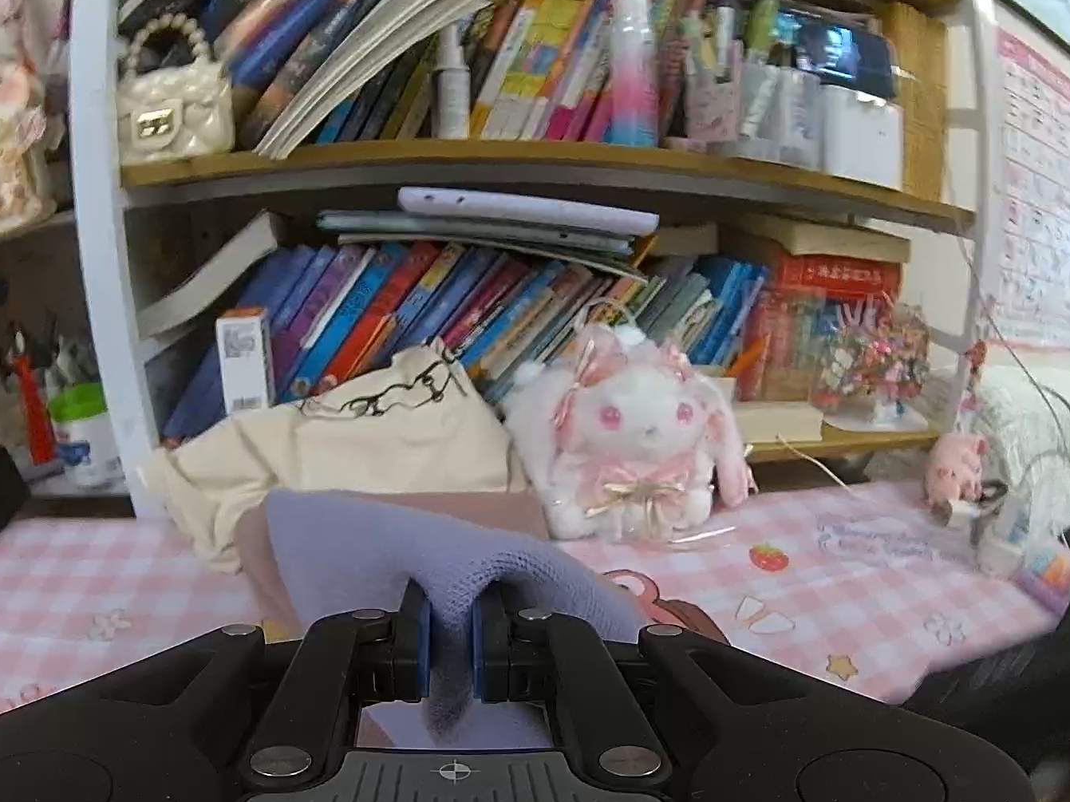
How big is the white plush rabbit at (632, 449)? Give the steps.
Physical size ≈ 18.6 cm
Edges: (578, 334), (673, 534)
Size in pixels = sqrt((673 - 578)^2 + (534 - 334)^2) = 221 px
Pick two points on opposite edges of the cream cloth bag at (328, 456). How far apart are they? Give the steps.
Physical size ≈ 30.1 cm
Edges: (162, 504), (493, 410)
Size in pixels = sqrt((493 - 162)^2 + (504 - 410)^2) = 344 px
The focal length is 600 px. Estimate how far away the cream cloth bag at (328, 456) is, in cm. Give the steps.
Depth = focal length * physical size / size in pixels = 600 * 30.1 / 344 = 52.5 cm
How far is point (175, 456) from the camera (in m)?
0.485
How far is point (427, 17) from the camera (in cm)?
35.1
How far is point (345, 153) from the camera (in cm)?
43.1
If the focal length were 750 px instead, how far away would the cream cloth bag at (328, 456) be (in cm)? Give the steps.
Depth = focal length * physical size / size in pixels = 750 * 30.1 / 344 = 65.6 cm
